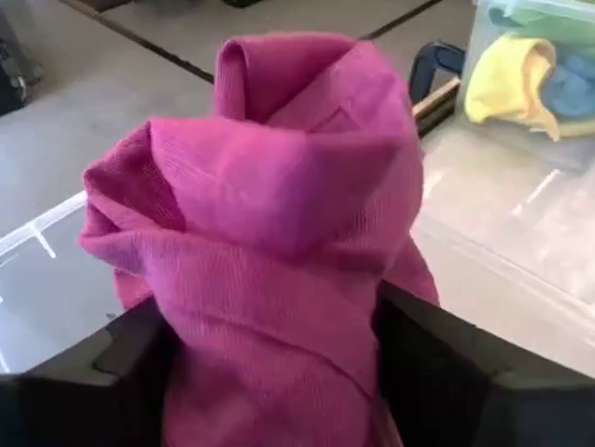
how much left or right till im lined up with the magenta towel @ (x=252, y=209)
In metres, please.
0.009 left
